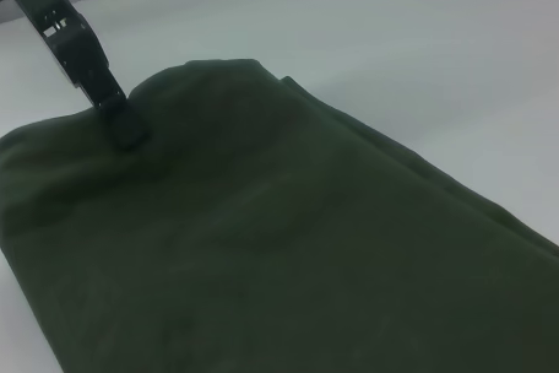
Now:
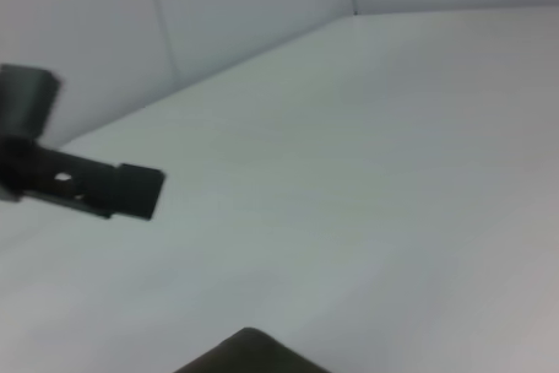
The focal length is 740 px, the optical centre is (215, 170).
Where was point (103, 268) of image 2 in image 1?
[326, 82]
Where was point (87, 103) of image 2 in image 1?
out of view
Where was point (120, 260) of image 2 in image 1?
[345, 78]
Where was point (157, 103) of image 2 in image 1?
out of view
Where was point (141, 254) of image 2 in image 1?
[368, 76]
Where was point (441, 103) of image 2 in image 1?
out of view
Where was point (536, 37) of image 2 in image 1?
out of view
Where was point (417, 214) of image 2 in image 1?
out of view
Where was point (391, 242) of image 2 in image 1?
out of view
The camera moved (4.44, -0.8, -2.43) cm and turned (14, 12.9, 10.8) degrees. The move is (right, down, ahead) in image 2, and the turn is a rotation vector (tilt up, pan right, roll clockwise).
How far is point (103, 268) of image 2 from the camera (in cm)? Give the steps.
Same point in image 1: (326, 82)
Lens distortion: small
With the camera's turn undone = (326, 82) rotated by (-14, -12.9, -10.8) degrees = (157, 260)
Parallax in x = 157 - 103 = 54 px
Pixels from centre = 157 - 215 = -58 px
Depth = (focal length * move right - pixels from centre * move ahead) / parallax = (740 * 4.44 - (-58) * (-2.43)) / 54 = (3285.6 - 140.94) / 54 = 3144.66 / 54 = 58.2 cm
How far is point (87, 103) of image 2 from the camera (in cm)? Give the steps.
Same point in image 1: out of view, so can't triangulate
Depth by eye ~ 96.9 cm
